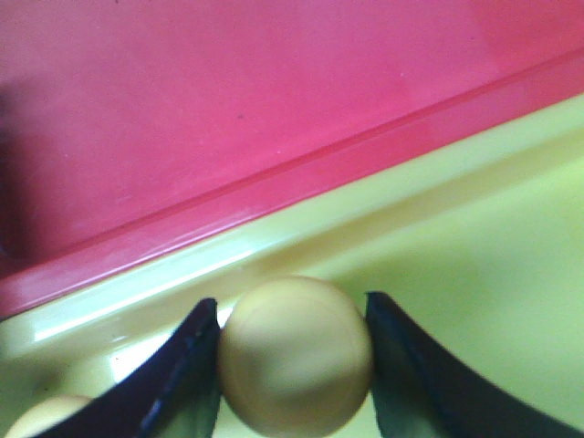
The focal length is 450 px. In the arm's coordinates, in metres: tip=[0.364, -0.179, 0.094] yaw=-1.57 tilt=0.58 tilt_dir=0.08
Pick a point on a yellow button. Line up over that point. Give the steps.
Yellow button: at (295, 356)
Going straight down, the gripper lands at: (300, 331)
Offset right in the image ≈ -0.001 m
Offset up in the image ≈ -0.005 m
Image right, in the arm's axes = (cos(yaw), sin(yaw)) = (cos(-1.57), sin(-1.57)) = (0.001, -1.000)
Image up, in the arm's axes = (-sin(yaw), cos(yaw)) = (1.000, 0.001)
Move = offset right × image right + offset up × image up = -0.001 × (0.001, -1.000) + (-0.005) × (1.000, 0.001) = (-0.005, 0.001) m
Goal = tip + move = (0.364, -0.179) + (-0.005, 0.001) = (0.359, -0.178) m
Length of the move = √((-0.005)² + 0.001²) = 0.005 m
Lined up to begin with (within 0.02 m)? 0.005 < 0.02, so yes
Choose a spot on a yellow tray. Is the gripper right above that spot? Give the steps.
Yellow tray: at (475, 246)
Going straight down, the gripper lands at: (300, 331)
Offset right in the image ≈ 0.072 m
Offset up in the image ≈ 0.030 m
Image right, in the arm's axes = (cos(yaw), sin(yaw)) = (cos(-1.57), sin(-1.57)) = (0.001, -1.000)
Image up, in the arm's axes = (-sin(yaw), cos(yaw)) = (1.000, 0.001)
Move = offset right × image right + offset up × image up = 0.072 × (0.001, -1.000) + 0.030 × (1.000, 0.001) = (0.030, -0.072) m
Goal = tip + move = (0.364, -0.179) + (0.030, -0.072) = (0.394, -0.251) m
Length of the move = √(0.030² + (-0.072)²) = 0.078 m
Lined up (within 0.02 m)? 0.078 ≥ 0.02, so no
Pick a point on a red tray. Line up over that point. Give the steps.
Red tray: at (227, 110)
Going straight down, the gripper lands at: (300, 331)
Offset right in the image ≈ -0.035 m
Offset up in the image ≈ 0.097 m
Image right, in the arm's axes = (cos(yaw), sin(yaw)) = (cos(-1.57), sin(-1.57)) = (0.001, -1.000)
Image up, in the arm's axes = (-sin(yaw), cos(yaw)) = (1.000, 0.001)
Move = offset right × image right + offset up × image up = -0.035 × (0.001, -1.000) + 0.097 × (1.000, 0.001) = (0.097, 0.035) m
Goal = tip + move = (0.364, -0.179) + (0.097, 0.035) = (0.461, -0.144) m
Length of the move = √(0.097² + 0.035²) = 0.103 m
Lined up to begin with (within 0.02 m)? 0.103 ≥ 0.02, so no
